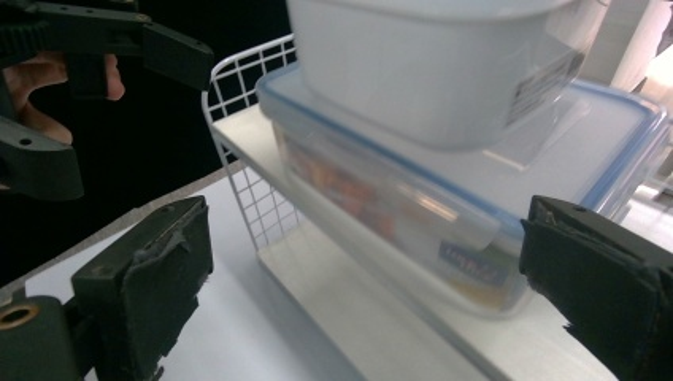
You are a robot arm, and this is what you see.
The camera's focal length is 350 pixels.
Estimate the true distance between the surface at [191, 227] and the surface at [223, 351]. (in millimeters) Digits only.

342

Work out how far the surface at [165, 288] is from the camera's viewpoint. (in millimeters) Digits only.

69

Measure the surface at [203, 334] to the surface at [248, 153], straight line. (in millimeters) Digits only.

229

What is the depth value of the surface at [508, 162]? (in millimeters) Digits only.

151

